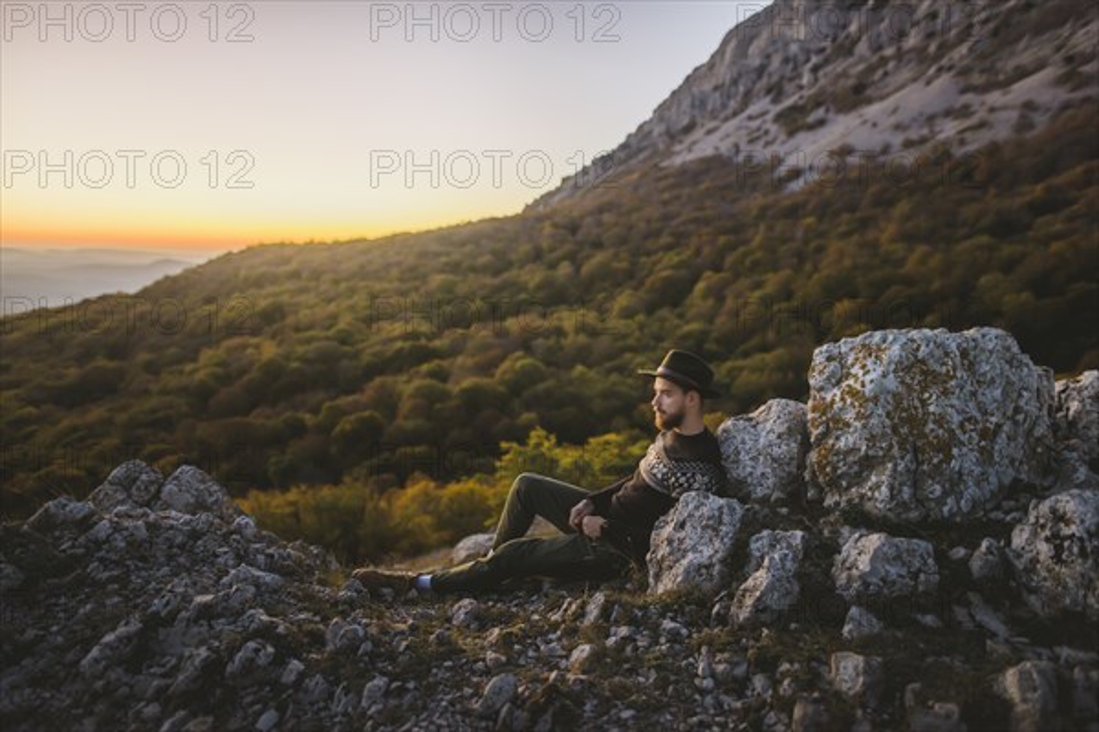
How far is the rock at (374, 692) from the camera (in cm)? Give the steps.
Opposite edges: (382, 676), (365, 709)
Real size ≈ 18.4 cm
Size in the image = √((382 − 365)² + (709 − 676)²) = 37 px
Focal length ≈ 630 px
Depth = focal length × real size ÷ size in the image = 630 × 18.4 ÷ 37 = 313.3 cm
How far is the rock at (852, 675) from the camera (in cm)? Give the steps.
Opposite edges: (828, 678), (883, 678)
Real size ≈ 24.3 cm
Size in the image = 883 − 828 = 55 px
Depth = focal length × real size ÷ size in the image = 630 × 24.3 ÷ 55 = 278.3 cm
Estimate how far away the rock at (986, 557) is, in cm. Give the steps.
Opposite edges: (985, 537), (985, 582)
Real size ≈ 23.7 cm
Size in the image = 582 − 537 = 45 px
Depth = focal length × real size ÷ size in the image = 630 × 23.7 ÷ 45 = 331.8 cm
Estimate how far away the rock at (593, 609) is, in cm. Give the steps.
Opposite edges: (597, 592), (590, 626)
Real size ≈ 21.1 cm
Size in the image = √((597 − 590)² + (626 − 592)²) = 35 px
Depth = focal length × real size ÷ size in the image = 630 × 21.1 ÷ 35 = 379.8 cm
